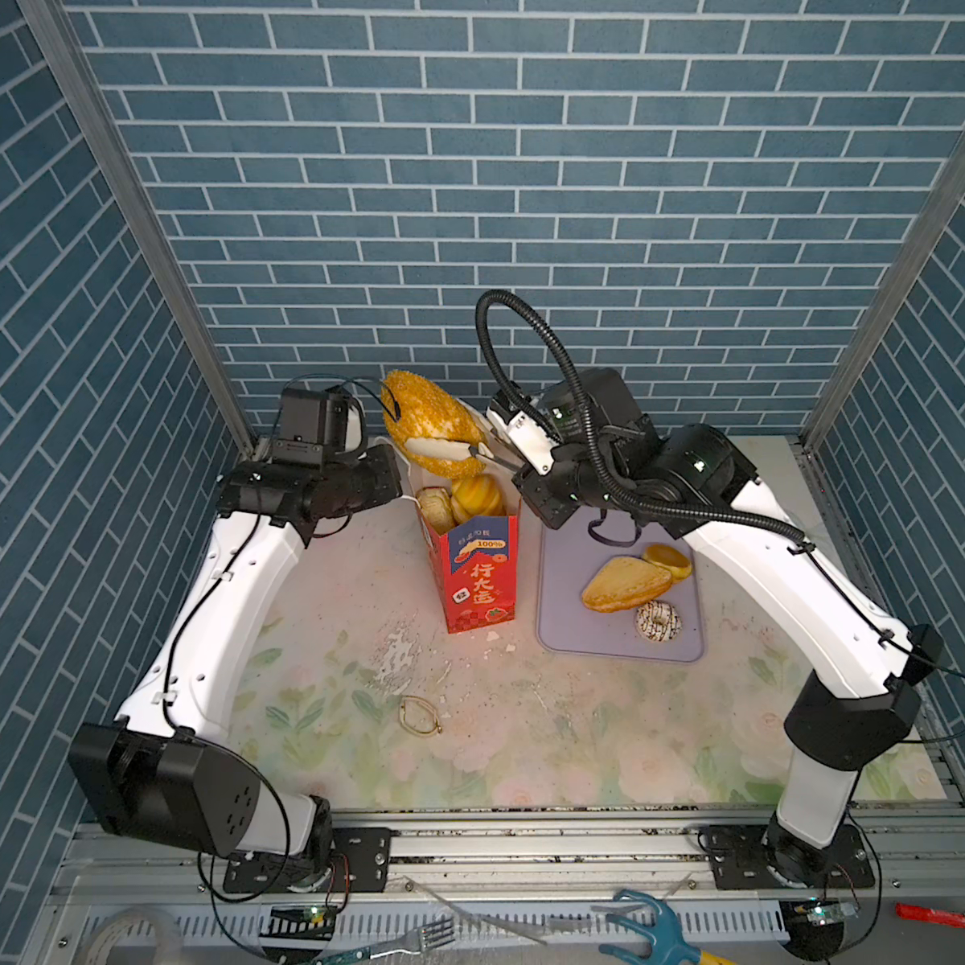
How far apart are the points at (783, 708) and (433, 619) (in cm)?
55.6
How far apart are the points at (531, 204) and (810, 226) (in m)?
0.45
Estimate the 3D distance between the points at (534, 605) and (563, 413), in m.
0.55
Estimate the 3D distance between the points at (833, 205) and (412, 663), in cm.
96.5
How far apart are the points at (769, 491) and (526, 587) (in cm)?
59.1
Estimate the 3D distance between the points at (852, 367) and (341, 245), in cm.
96.1
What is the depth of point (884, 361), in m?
1.05
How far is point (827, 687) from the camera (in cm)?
47.5
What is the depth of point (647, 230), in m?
0.94
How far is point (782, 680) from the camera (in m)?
0.92
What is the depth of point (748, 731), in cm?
86.5
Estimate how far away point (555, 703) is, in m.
0.89
